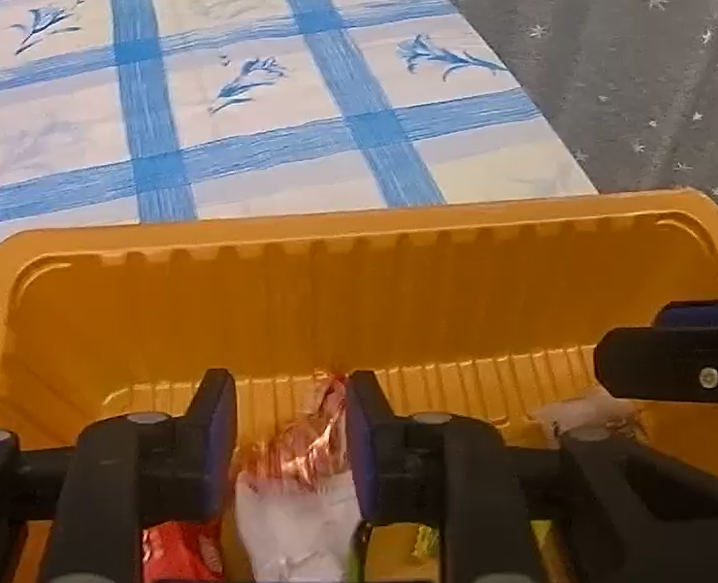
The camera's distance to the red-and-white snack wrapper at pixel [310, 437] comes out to 25.1 cm.
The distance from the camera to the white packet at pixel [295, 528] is 22.9 cm.
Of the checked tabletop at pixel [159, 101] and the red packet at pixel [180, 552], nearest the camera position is the red packet.
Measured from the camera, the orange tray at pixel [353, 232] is 24.3 cm away.
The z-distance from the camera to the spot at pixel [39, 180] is 34.3 cm.
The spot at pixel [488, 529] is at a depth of 7.6 cm.
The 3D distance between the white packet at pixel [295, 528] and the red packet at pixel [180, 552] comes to 3.8 cm.
